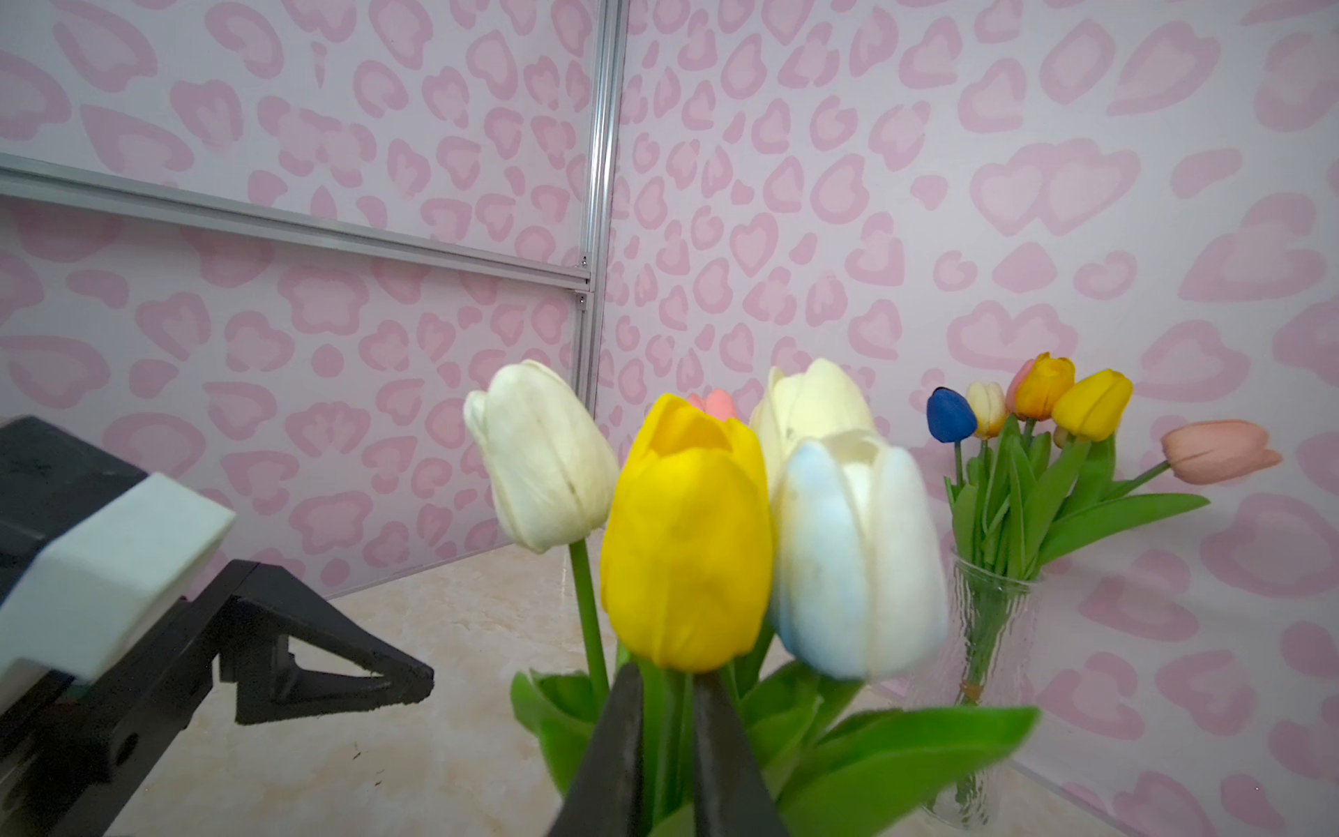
Seen from the camera, is the motion right or left when the hand shifts sideways from where the yellow tulip located at column 1090, row 408 is to where the stem located at column 579, row 565 is?
[A] right
[B] left
Answer: [B] left
If a visual-servo error is the yellow tulip located at column 1090, row 408's pixel position minus the stem located at column 579, row 565's, does the x part of that error point right or left?
[A] right
[B] left
Answer: [A] right
If I want a cropped picture showing the cream-headed tulip located at column 811, row 405 without the cream tulip located at column 551, row 463, should I cut from the left or right side?
[A] left
[B] right
Answer: [A] left
Turn the image upside down: which of the stem located at column 579, row 565 or the yellow tulip located at column 1090, row 408 would now appear lower?
[A] the yellow tulip
[B] the stem
Answer: [A] the yellow tulip
